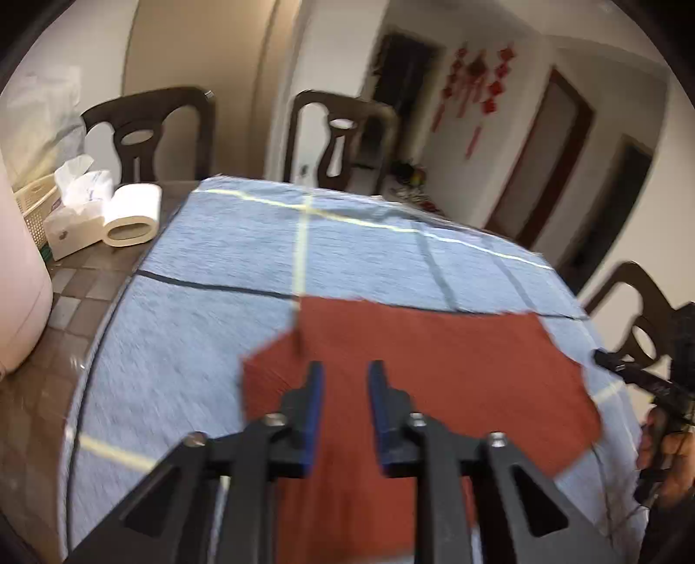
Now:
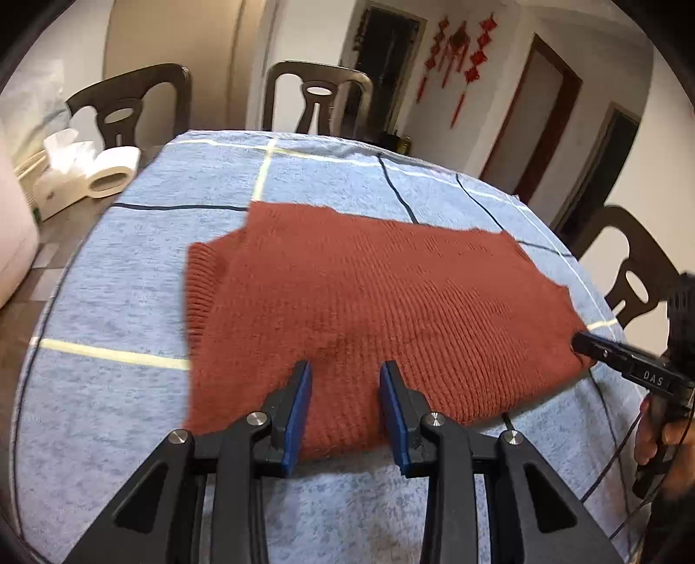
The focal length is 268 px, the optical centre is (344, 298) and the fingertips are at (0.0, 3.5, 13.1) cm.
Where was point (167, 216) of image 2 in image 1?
[204, 299]
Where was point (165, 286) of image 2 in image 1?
[217, 398]
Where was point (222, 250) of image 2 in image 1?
[276, 362]
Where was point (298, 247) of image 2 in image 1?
[353, 358]
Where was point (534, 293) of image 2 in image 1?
[553, 380]
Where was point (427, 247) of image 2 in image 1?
[465, 343]
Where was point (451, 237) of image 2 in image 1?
[485, 327]
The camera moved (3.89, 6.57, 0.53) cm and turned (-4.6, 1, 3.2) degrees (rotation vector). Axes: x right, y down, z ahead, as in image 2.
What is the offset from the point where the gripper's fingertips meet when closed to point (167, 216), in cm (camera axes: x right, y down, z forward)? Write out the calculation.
In image 1: (204, 299)
Lens distortion: too large to triangulate
Depth: about 19.7 cm
Right of the camera: about -16.0 cm
Down from the camera: about -7.4 cm
Offset = (right, down, depth) - fingertips = (-16.0, -7.4, 19.7) - (0.0, 3.5, 13.1) = (-16.0, -10.9, 6.6) cm
Would the fingertips close on that exact spot? no
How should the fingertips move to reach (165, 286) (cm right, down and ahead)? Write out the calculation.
In image 1: (217, 398)
Lens distortion: too large to triangulate
Depth: about 15.3 cm
Right of the camera: about -12.2 cm
Down from the camera: about -0.8 cm
Offset = (right, down, depth) - fingertips = (-12.2, -0.8, 15.3) - (0.0, 3.5, 13.1) = (-12.2, -4.3, 2.2) cm
Would the fingertips close on that exact spot? no
